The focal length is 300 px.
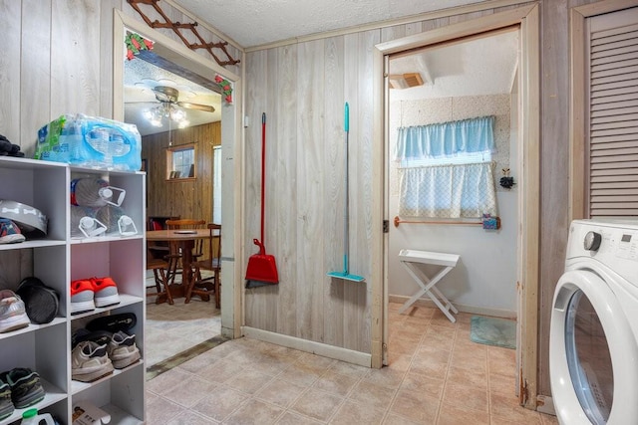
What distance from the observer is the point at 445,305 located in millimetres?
3195

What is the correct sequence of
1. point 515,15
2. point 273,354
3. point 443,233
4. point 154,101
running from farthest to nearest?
point 154,101 → point 443,233 → point 273,354 → point 515,15

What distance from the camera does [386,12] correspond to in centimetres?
191

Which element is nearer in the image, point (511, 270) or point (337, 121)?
point (337, 121)

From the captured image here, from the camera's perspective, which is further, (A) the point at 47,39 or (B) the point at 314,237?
(B) the point at 314,237

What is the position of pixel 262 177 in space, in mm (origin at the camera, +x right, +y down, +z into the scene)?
(-448, -278, 2387)

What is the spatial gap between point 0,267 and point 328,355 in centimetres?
185

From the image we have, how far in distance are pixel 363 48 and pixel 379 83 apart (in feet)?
0.94

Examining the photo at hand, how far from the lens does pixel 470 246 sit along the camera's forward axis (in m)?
3.15

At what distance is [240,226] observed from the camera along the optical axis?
2.47 meters

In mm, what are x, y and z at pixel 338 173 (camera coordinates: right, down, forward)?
(139, -278, 2146)

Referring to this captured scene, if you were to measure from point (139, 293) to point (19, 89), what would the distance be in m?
1.01

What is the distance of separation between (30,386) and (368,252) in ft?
5.68

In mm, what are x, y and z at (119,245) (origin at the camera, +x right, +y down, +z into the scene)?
(-1021, 168, 1533)

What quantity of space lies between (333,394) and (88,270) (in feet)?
4.81

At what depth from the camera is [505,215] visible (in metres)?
3.02

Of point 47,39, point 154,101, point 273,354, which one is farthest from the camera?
point 154,101

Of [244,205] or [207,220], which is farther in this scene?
[207,220]

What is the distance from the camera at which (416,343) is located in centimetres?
243

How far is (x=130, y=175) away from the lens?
1.47 m

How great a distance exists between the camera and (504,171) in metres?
3.00

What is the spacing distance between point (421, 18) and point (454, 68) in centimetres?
91

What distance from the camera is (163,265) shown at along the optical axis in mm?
3338
